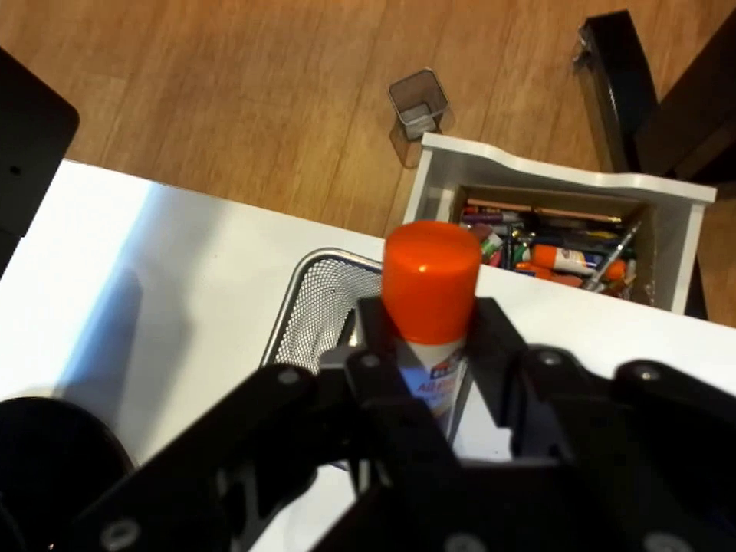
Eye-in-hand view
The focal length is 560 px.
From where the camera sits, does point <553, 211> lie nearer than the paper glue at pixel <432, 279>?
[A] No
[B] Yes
A
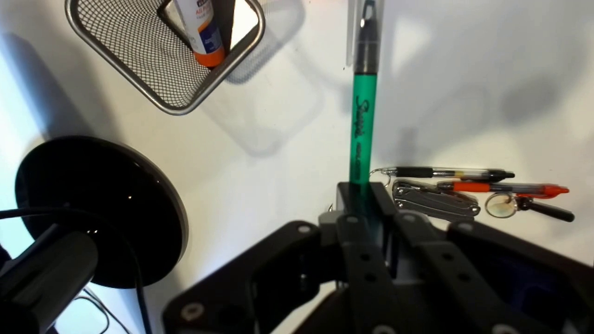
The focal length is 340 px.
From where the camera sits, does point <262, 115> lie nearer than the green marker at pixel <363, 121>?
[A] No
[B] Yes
A
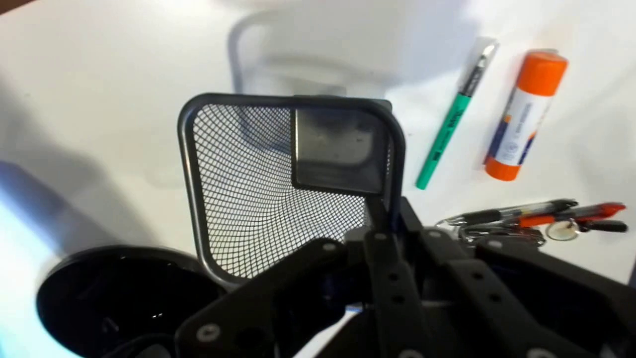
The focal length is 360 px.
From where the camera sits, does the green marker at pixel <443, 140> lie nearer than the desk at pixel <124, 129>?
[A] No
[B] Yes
A
